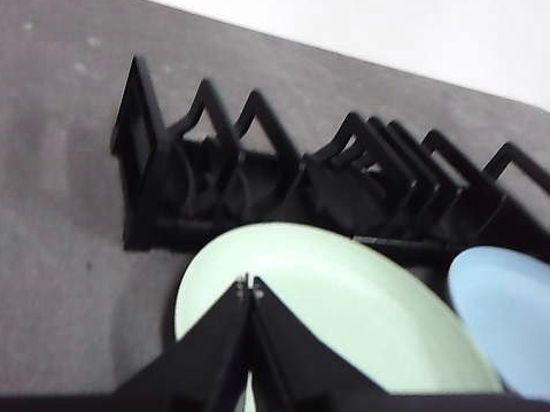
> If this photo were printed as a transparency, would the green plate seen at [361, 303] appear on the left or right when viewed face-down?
left
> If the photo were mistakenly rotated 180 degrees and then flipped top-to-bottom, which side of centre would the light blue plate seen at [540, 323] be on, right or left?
left
